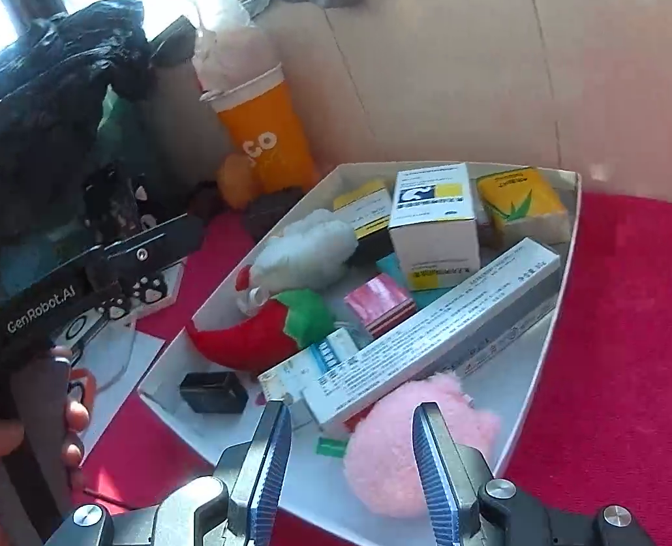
Input: For the log: distance between the pink plush ball seen at (381, 456) and the point at (436, 447)?
Output: 8.9cm
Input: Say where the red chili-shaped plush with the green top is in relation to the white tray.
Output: Inside the white tray.
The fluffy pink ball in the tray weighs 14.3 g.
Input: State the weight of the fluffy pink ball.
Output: The fluffy pink ball weighs 14.3 g.
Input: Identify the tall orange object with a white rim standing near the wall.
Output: It is an orange paper-style cup with white lettering on it.
Input: Compared with the pink plush ball seen at (381, 456), is the point at (436, 447) closer to the camera? Return a boolean.
Output: True
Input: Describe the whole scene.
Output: A white open tray filled with small boxes and soft toys sits on a red-covered surface beside a pale wall. Two gripper jaws reach in from the bottom edge, and a hand holds another black device marked GenRobot.AI on the left. A dark plastic bag and an orange cup are in the background.
Input: Could you estimate how far the point at (495, 448) is from the camera?
Output: 16.6cm
